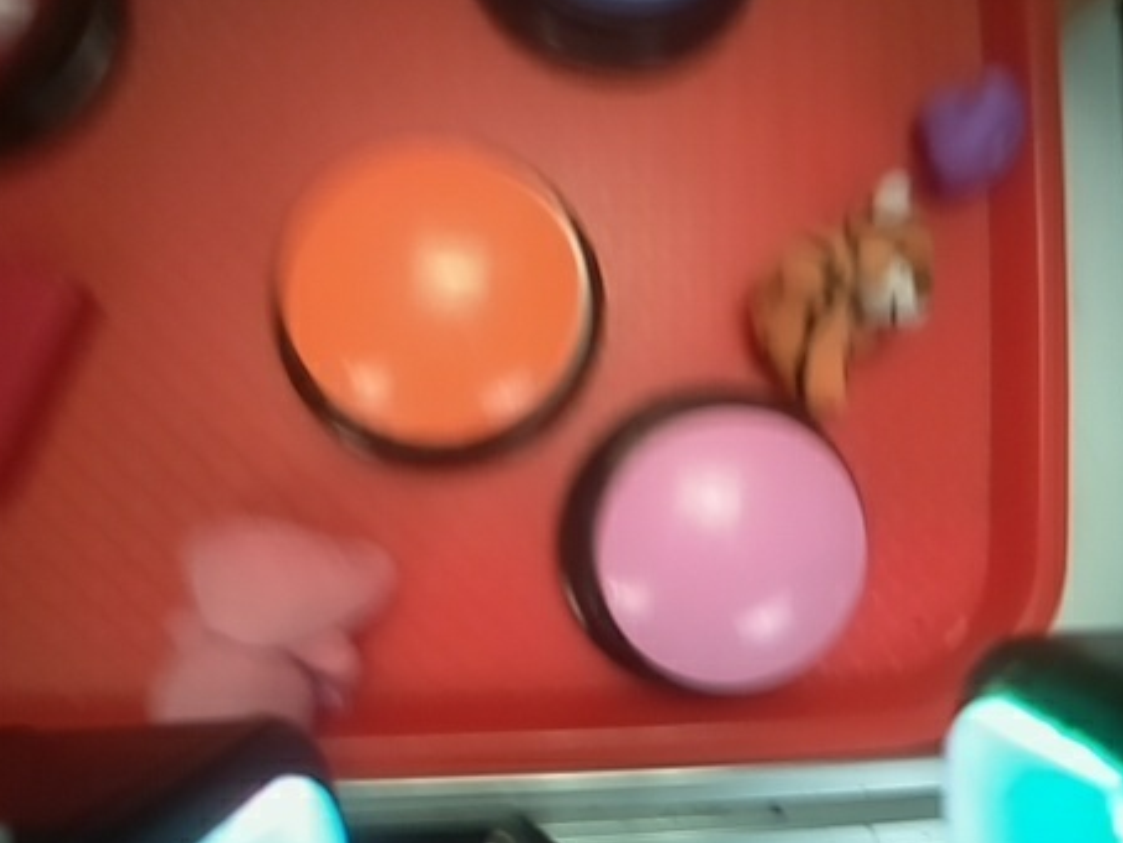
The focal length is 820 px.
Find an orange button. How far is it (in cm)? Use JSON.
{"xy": [435, 269], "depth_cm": 19.4}
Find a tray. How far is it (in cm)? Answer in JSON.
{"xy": [308, 26], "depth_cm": 22.0}
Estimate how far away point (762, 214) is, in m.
0.238
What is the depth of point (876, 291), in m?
0.211
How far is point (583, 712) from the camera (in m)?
0.226
